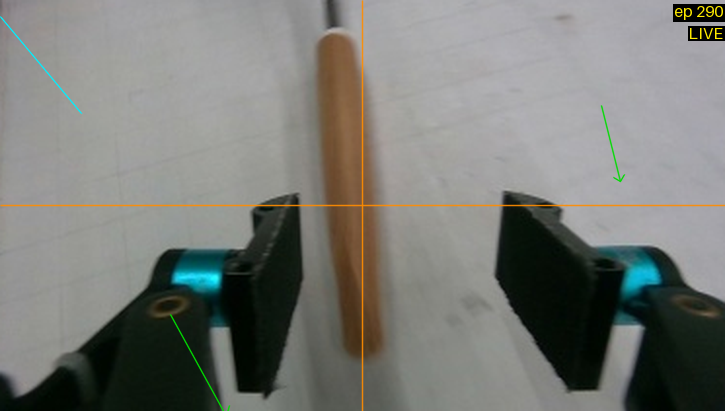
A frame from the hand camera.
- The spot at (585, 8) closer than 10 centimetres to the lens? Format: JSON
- {"value": false}
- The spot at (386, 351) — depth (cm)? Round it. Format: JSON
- {"value_cm": 13}
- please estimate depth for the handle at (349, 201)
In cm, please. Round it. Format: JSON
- {"value_cm": 14}
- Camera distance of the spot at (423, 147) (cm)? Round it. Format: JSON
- {"value_cm": 17}
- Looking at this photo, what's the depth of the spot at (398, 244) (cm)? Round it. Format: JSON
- {"value_cm": 15}
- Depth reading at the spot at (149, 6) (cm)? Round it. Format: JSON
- {"value_cm": 21}
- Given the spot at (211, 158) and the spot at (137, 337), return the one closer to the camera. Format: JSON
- {"value": "spot at (137, 337)"}
